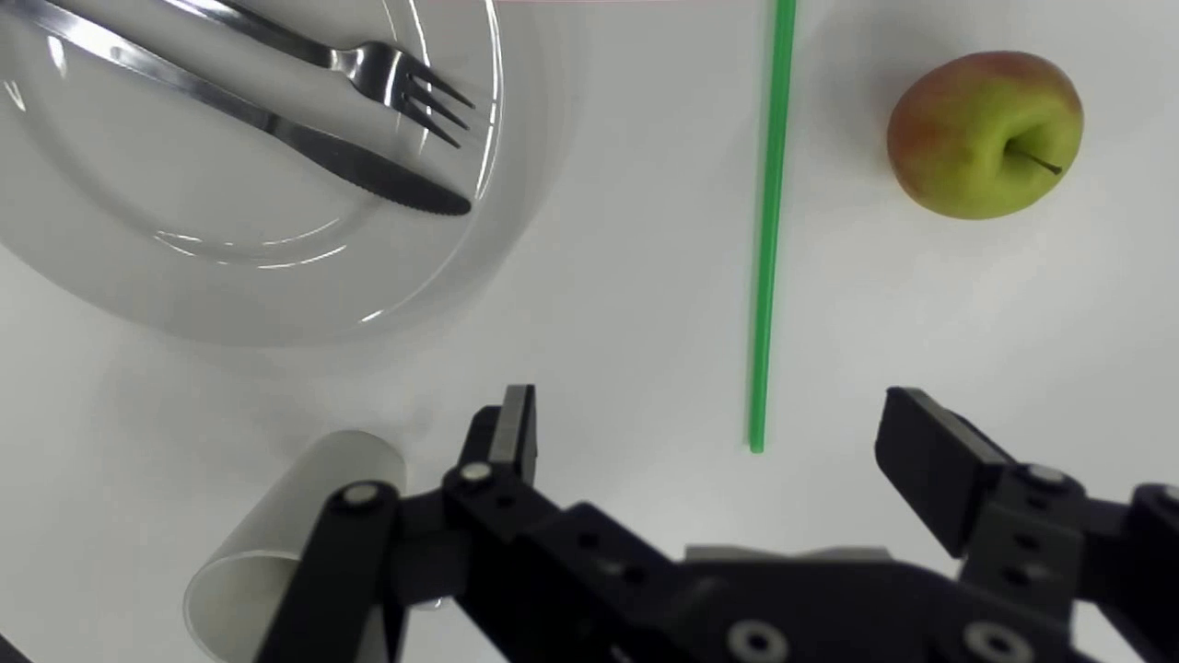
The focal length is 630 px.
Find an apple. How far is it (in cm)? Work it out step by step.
Pixel: (986, 138)
Edge pixels: (954, 59), (1019, 211)
Span in pixels = √((1019 - 954)² + (211 - 59)²) = 165 px
Real span ≈ 6.6 cm
Depth = focal length × real span / span in pixels = 630 × 6.6 / 165 = 25.2 cm
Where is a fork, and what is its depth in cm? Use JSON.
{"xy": [378, 74], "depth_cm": 26.5}
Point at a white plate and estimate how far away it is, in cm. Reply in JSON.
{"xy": [231, 317], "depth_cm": 31.2}
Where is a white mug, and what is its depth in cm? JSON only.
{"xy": [295, 509], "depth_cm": 29.4}
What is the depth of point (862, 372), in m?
0.35
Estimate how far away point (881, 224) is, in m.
0.32
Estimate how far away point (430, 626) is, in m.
0.44
